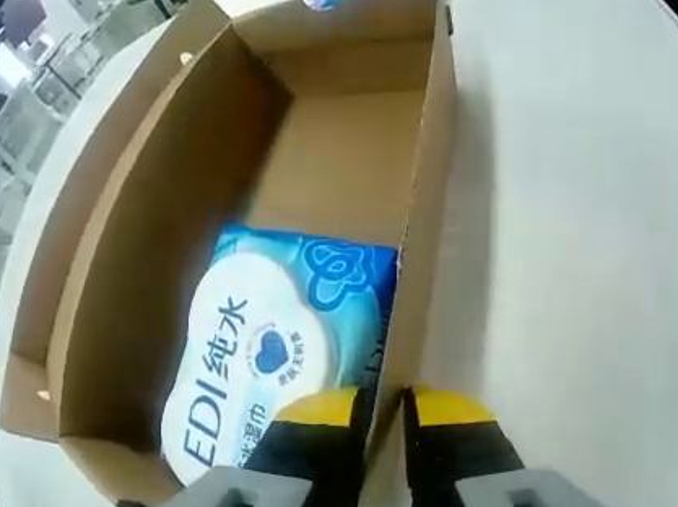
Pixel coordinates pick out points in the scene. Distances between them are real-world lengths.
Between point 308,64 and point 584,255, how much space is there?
224mm

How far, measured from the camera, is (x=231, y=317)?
0.14 meters

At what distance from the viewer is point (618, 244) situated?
0.14 metres

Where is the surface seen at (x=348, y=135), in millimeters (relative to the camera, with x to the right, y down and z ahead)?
(6, -83, 232)

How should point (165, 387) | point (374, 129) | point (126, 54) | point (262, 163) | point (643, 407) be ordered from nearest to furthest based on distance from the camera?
point (643, 407), point (165, 387), point (374, 129), point (262, 163), point (126, 54)

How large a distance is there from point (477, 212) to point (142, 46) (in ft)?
2.72

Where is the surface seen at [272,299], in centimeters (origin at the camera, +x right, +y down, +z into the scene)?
(-2.6, 1.8, 13.3)

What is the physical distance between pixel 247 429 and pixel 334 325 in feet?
0.18

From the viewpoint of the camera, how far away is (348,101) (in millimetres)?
246

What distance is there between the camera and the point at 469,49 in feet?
0.76

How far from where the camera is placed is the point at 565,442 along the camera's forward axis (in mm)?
120

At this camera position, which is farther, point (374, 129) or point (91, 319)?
point (374, 129)

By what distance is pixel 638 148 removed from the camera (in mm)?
152

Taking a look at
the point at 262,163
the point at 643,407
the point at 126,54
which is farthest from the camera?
the point at 126,54

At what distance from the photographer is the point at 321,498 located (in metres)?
0.06

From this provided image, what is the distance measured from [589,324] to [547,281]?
33 mm

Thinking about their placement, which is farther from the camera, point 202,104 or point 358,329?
point 202,104

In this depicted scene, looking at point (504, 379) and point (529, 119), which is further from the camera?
point (529, 119)

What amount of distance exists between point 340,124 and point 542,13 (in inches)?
9.08

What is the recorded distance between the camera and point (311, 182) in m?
0.23

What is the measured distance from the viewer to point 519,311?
0.15m

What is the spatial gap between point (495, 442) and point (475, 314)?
0.10 meters

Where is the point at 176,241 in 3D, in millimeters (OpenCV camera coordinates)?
(-101, -7, 196)
